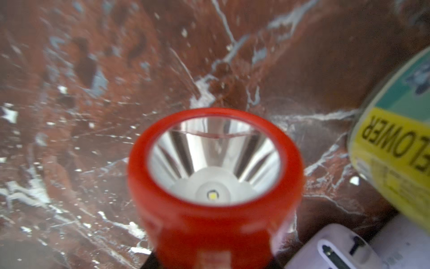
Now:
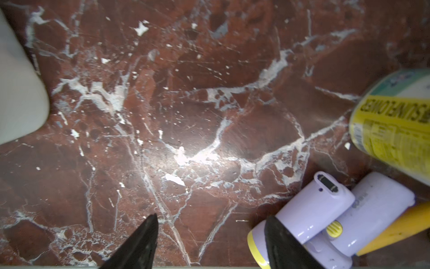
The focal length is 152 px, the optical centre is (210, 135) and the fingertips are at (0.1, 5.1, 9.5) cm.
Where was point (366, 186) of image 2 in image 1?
[399, 242]
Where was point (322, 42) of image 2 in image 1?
[259, 44]
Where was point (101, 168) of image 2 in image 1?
[68, 252]
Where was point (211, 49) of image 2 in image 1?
[101, 111]
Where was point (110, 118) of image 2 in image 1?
[46, 210]
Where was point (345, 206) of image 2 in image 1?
out of view
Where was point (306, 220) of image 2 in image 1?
out of view
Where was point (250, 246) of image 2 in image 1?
out of view
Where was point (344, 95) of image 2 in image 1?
[329, 114]
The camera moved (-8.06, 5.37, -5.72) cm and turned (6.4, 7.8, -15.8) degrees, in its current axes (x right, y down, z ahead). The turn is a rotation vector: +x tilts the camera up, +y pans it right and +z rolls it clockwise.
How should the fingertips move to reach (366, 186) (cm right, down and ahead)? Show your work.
Match in image 1: (399, 242)
Lens distortion: small
With the camera's turn undone = (399, 242) rotated by (-6.4, -7.8, 15.8) degrees = (334, 297)
Disparity in y = 297 − 186 = 111 px
Pixels from centre = 297 − 135 = 162 px
Depth = (focal length × move down − pixels from centre × move ahead) ÷ disparity = (152 × 5.37 − 162 × (-5.72)) ÷ 111 = (816.24 − (-926.64)) ÷ 111 = 1742.88 ÷ 111 = 15.7 cm
Right of the camera ≈ 16.3 cm
Down from the camera ≈ 5.0 cm
Offset = (right, down, depth) − fingertips = (16.3, 5.0, 15.7) − (0.1, 5.1, 9.5) = (16.2, -0.1, 6.2) cm
Between the fingers? no
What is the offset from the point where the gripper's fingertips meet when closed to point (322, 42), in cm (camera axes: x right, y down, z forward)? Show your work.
Match in image 1: (259, 44)
Lens distortion: small
With the camera's turn undone = (259, 44) rotated by (-6.4, -7.8, 15.8) degrees = (254, 81)
Disparity in x = 254 − 322 = -68 px
Pixels from centre = 254 − 210 = 44 px
Depth = (focal length × move right − pixels from centre × move ahead) ÷ disparity = (152 × (-8.06) − 44 × (-5.72)) ÷ (-68) = (-1225.12 − (-251.68)) ÷ (-68) = -973.44 ÷ (-68) = 14.3 cm
Right of the camera ≈ 10.6 cm
Down from the camera ≈ -8.2 cm
Offset = (right, down, depth) − fingertips = (10.6, -8.2, 14.3) − (0.1, 5.1, 9.5) = (10.5, -13.3, 4.8) cm
Between the fingers? no
